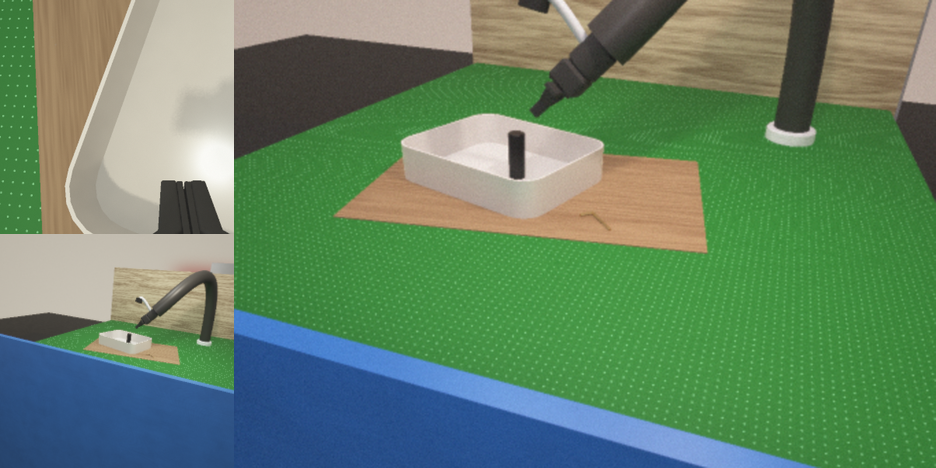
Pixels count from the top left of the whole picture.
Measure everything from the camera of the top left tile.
Let me know the depth of the bin at pixel (208,93).
=> I'd estimate 24.1 cm.
Let me know the depth of the spot at (171,78).
=> I'd estimate 25.0 cm.
Let me know the depth of the spot at (22,91).
=> I'd estimate 28.5 cm.
Let me know the depth of the spot at (89,125).
=> I'd estimate 20.6 cm.
Let me know the depth of the spot at (160,128).
=> I'd estimate 24.6 cm.
Let me know the depth of the spot at (15,233).
=> I'd estimate 26.4 cm.
Judging from the image, how far is the bin at pixel (208,93) from the spot at (22,91)?
=> 15.2 cm or so.
